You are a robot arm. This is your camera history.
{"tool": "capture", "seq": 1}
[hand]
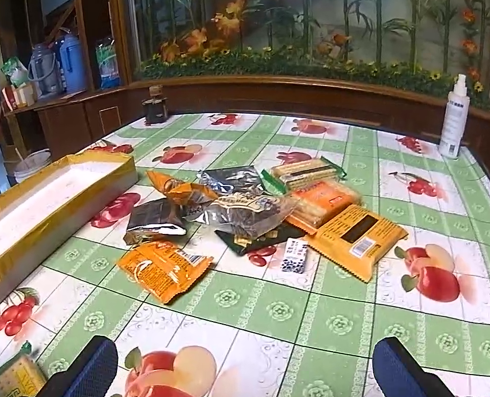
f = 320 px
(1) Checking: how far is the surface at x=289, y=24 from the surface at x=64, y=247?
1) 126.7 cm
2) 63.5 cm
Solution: 1
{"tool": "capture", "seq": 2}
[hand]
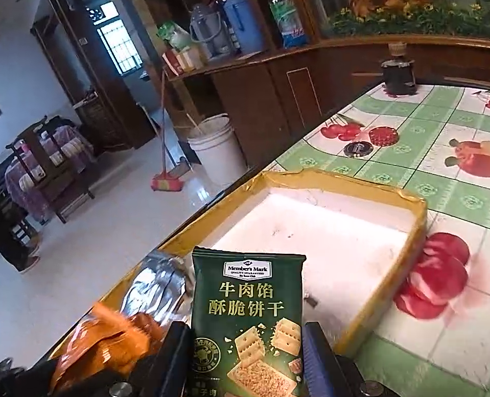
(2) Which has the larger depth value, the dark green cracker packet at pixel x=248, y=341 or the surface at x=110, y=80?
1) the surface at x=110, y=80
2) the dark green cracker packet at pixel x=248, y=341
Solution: 1
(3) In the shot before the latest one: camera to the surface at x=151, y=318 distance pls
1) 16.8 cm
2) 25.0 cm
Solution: 2
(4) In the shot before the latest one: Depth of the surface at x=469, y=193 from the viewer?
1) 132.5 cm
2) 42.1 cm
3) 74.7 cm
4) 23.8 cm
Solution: 2
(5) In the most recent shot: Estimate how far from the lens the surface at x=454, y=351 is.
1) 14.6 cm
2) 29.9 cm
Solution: 1
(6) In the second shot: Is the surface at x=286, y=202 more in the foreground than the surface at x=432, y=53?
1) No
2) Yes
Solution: 2
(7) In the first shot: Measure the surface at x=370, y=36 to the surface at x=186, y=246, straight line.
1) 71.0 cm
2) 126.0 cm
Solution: 2
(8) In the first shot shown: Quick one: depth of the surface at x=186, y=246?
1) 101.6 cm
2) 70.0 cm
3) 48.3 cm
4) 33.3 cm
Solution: 4
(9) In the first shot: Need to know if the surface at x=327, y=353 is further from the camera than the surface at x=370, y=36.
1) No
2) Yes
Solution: 1
